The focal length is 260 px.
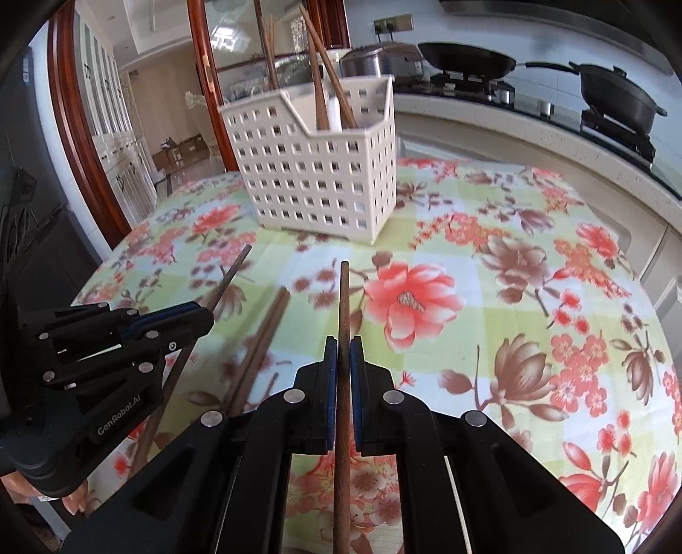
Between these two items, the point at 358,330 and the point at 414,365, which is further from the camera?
the point at 358,330

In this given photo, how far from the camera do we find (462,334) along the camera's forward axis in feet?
0.543

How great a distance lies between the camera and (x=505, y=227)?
0.243 metres

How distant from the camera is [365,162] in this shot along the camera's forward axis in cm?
18.4

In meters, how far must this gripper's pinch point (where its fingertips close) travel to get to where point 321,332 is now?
0.055

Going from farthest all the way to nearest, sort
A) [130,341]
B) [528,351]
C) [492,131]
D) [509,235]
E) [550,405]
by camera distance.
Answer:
[492,131] → [509,235] → [528,351] → [550,405] → [130,341]

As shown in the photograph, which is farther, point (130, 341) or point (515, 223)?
point (515, 223)

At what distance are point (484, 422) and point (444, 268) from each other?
6.52 inches

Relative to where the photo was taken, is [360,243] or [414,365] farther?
[360,243]

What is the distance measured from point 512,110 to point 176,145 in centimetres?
592.2

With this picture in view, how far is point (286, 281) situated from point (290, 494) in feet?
0.548

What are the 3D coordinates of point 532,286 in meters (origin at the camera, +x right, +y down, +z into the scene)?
(0.162, 0.004, 0.183)

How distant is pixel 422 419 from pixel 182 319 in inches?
5.24

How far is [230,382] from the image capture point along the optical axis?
0.523ft

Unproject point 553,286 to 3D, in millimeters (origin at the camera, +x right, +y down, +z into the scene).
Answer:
(186, 4, 179)

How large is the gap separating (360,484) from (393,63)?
114.5 cm

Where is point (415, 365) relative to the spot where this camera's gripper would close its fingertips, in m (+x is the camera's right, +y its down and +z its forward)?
(0.044, 0.016, 0.026)

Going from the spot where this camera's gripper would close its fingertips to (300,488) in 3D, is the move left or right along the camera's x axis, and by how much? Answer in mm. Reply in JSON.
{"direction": "left", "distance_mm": 24}

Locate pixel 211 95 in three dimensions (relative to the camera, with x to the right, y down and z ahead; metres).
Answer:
(-0.663, -0.939, 0.953)

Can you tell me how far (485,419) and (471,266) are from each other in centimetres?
17.1

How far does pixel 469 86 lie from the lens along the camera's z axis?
1.747 feet

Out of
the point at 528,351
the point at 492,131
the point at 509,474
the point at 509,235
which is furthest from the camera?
the point at 492,131

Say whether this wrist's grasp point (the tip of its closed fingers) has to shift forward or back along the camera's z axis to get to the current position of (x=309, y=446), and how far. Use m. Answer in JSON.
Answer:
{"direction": "back", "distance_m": 0.065}

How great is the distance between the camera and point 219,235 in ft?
0.993

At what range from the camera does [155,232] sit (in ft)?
1.166

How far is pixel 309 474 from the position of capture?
114mm

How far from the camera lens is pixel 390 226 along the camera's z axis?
0.264 metres
